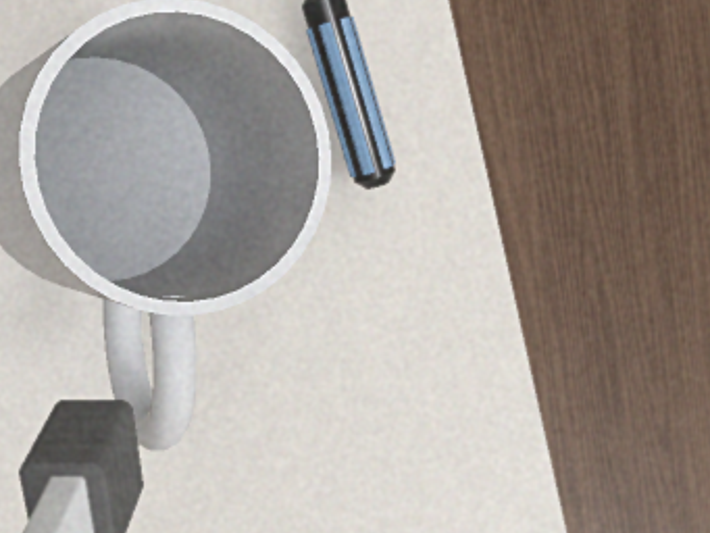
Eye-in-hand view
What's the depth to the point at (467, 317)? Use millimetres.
Estimated at 391 millimetres.
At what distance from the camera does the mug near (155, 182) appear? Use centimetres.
Its depth is about 34.4 centimetres.
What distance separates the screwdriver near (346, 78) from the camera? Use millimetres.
It's roughly 356 millimetres from the lens.
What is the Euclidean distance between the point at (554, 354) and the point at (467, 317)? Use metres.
Best guess: 0.038 metres.
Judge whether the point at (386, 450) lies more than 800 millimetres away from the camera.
No
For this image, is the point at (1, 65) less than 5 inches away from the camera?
No
